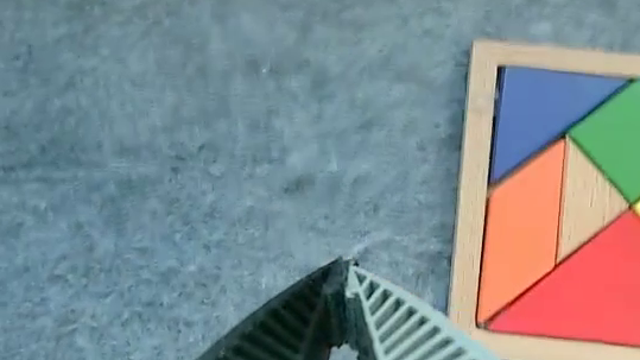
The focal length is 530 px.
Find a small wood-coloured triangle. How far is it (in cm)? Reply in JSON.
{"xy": [587, 206], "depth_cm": 19.8}
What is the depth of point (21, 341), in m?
0.207
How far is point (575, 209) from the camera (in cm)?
19.8
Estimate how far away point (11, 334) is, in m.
0.208
